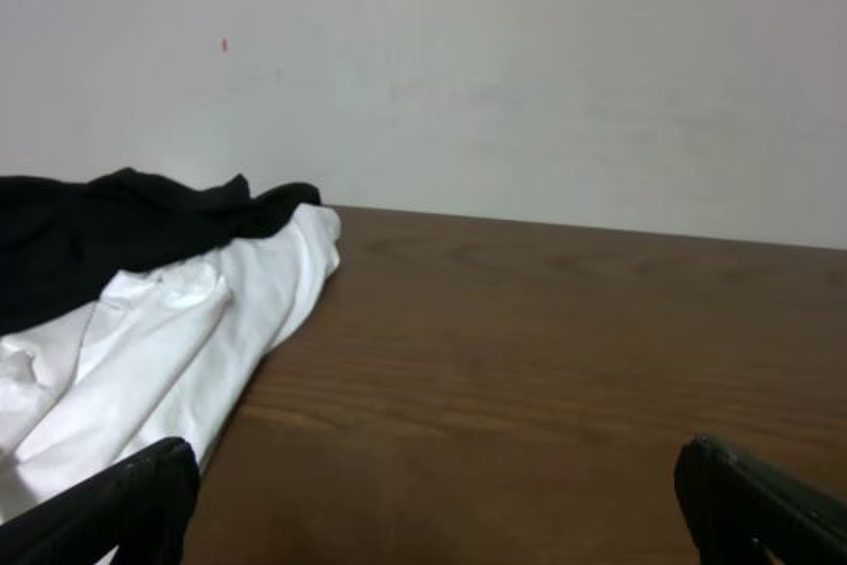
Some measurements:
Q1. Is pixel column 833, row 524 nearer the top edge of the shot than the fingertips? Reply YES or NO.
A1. NO

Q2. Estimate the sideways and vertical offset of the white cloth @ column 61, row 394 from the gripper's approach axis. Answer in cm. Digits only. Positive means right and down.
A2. (-20.6, 10.3)

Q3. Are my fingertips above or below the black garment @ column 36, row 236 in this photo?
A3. below

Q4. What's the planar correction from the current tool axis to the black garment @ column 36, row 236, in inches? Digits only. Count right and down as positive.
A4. (-12.1, 2.5)

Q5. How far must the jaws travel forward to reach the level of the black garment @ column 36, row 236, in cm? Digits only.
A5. 28.8

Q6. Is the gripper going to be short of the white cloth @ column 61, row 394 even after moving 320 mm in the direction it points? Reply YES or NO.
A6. NO

